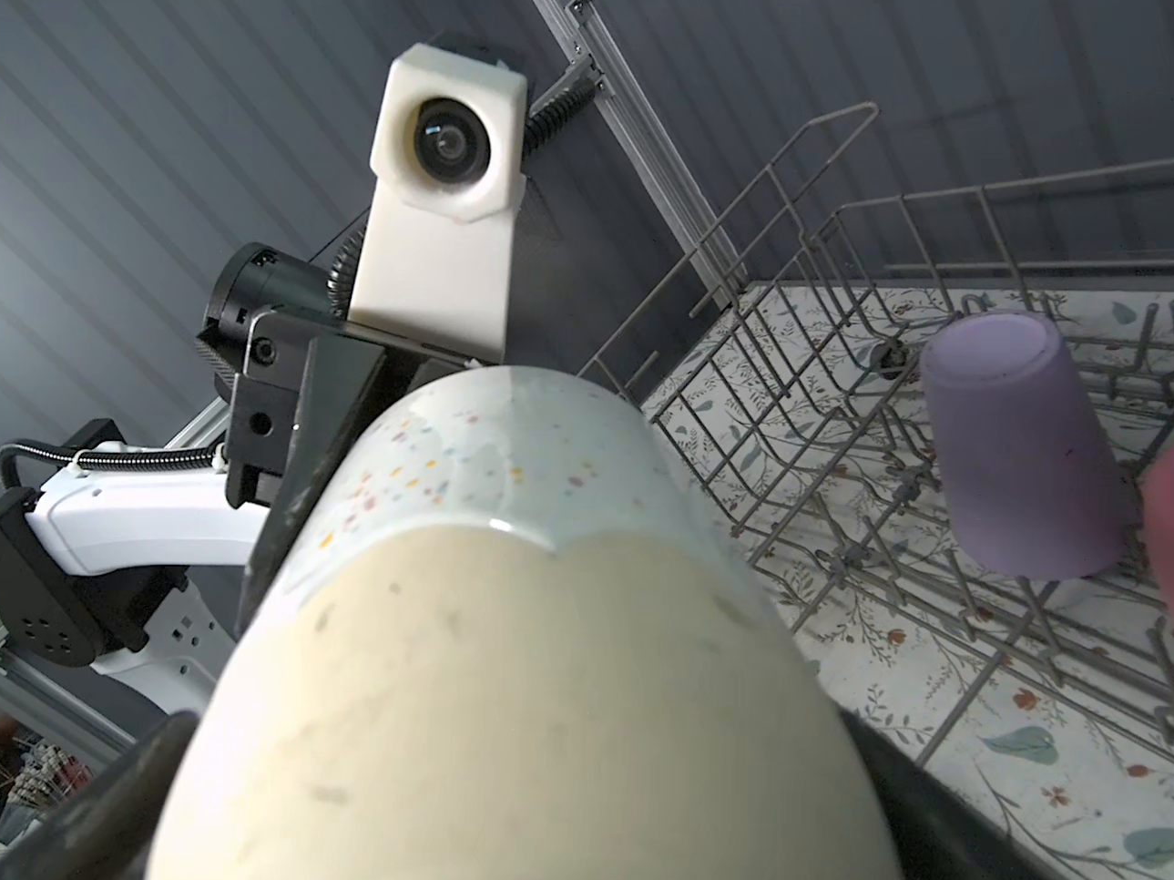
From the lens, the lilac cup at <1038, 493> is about 31.9 cm away.
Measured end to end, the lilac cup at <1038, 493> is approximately 14.3 cm.
